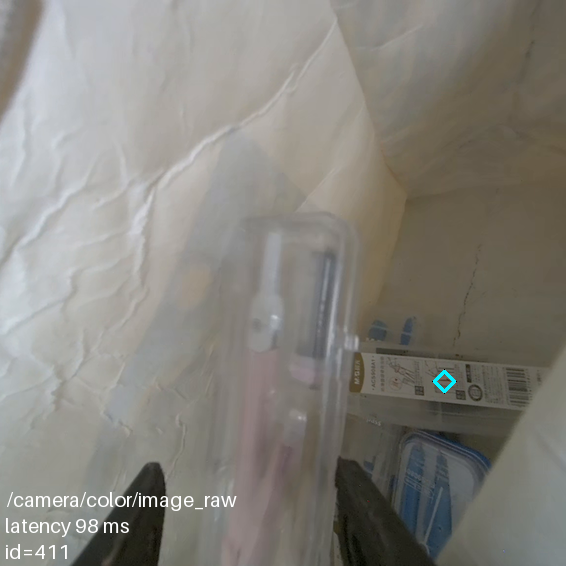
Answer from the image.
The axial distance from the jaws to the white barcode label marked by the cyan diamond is ten centimetres.
